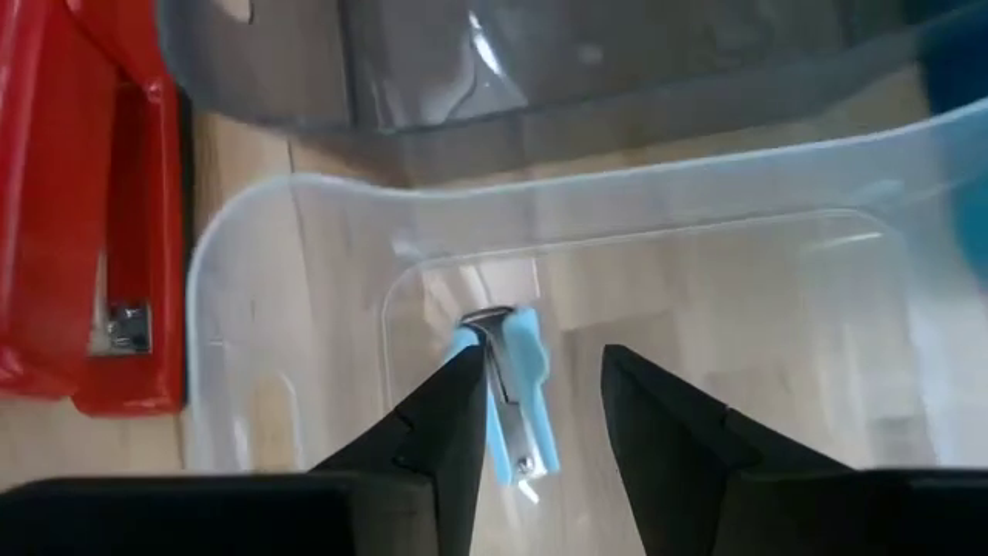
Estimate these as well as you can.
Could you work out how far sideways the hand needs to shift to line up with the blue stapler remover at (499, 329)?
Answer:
0.5 in to the left.
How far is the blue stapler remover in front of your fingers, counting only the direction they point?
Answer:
1.4 in.
